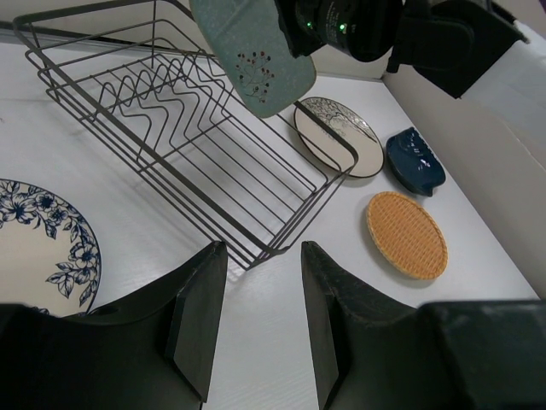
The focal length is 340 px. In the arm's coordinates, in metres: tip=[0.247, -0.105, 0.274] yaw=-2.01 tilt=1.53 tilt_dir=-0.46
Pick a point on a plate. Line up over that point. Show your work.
Plate: at (49, 255)
Spot straight below the gripper: (168, 365)
Gap right in the picture ≈ -0.144 m
Gap up in the picture ≈ 0.097 m
Picture right, in the arm's axes = (cos(yaw), sin(yaw)) = (cos(-2.01), sin(-2.01)) = (-0.425, -0.905)
Picture up, in the arm's axes = (-sin(yaw), cos(yaw)) = (0.905, -0.425)
Move = gap right × picture right + gap up × picture up = -0.144 × (-0.425, -0.905) + 0.097 × (0.905, -0.425) = (0.149, 0.089) m
New position = tip + move = (0.247, -0.105) + (0.149, 0.089) = (0.396, -0.016) m
Length of the move = √(0.149² + 0.089²) = 0.174 m
Lined up before moving (within 0.02 m)? 0.174 ≥ 0.02, so no
